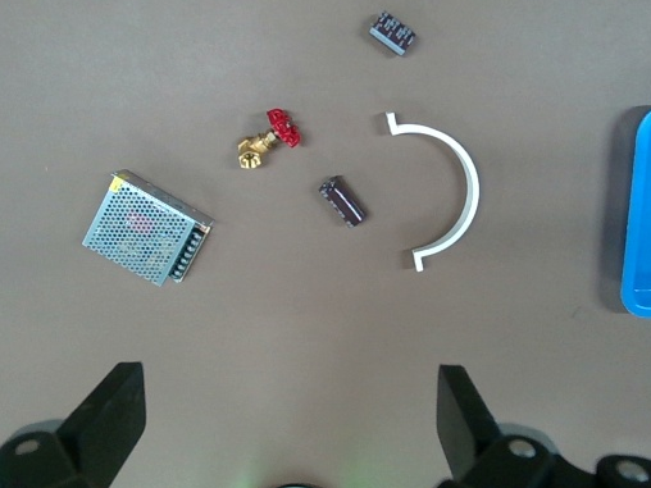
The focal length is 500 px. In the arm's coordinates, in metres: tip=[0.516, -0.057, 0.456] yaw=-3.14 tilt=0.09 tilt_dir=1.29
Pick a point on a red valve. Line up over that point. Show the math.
Red valve: at (285, 128)
Going straight down, the gripper lands at: (322, 192)
Error right in the image ≈ -0.041 m
Error up in the image ≈ 0.078 m
Image right, in the arm's axes = (cos(yaw), sin(yaw)) = (cos(-3.14), sin(-3.14)) = (-1.000, -0.002)
Image up, in the arm's axes = (-sin(yaw), cos(yaw)) = (0.002, -1.000)
Move = error right × image right + error up × image up = -0.041 × (-1.000, -0.002) + 0.078 × (0.002, -1.000) = (0.041, -0.078) m
Goal = tip + move = (0.516, -0.057) + (0.041, -0.078) = (0.557, -0.135) m
Distance to move = √(0.041² + (-0.078)²) = 0.088 m
Lined up before moving (within 0.02 m)? 0.088 ≥ 0.02, so no
